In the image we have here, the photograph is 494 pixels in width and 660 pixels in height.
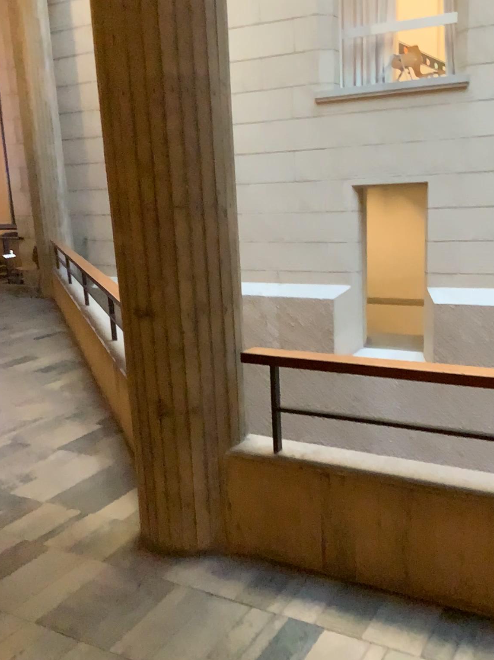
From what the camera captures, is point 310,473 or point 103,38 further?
point 310,473

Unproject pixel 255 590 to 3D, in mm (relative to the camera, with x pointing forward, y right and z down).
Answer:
(2793, 34, 1061)

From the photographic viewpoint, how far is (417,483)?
8.56 ft

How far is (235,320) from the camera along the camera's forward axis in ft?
10.2

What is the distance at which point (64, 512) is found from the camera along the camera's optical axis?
354 centimetres

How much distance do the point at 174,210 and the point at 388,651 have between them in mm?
1820

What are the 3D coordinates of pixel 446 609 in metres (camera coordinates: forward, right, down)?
(2.60, 0.76, 1.07)

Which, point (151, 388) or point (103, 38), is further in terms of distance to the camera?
point (151, 388)

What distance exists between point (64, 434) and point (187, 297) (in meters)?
2.16

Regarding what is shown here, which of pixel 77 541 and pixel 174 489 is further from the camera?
pixel 77 541

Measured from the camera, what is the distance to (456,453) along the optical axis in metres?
2.60

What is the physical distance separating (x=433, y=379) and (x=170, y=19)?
1.67m

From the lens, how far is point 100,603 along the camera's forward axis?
2755 mm

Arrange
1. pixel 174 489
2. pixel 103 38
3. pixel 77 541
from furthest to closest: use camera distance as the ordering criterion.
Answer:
pixel 77 541
pixel 174 489
pixel 103 38

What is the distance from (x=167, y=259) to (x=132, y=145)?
18.2 inches

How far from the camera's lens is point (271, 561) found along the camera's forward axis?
300cm

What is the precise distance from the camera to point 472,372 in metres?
2.47

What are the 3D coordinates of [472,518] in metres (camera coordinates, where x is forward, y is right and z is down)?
(2.51, 0.83, 0.69)

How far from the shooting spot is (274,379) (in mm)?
2984

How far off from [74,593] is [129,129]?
74.2 inches

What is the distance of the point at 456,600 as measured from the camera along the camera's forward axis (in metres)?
2.61

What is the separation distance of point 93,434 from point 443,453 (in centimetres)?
263

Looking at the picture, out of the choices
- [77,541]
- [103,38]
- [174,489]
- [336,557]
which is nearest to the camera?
[103,38]
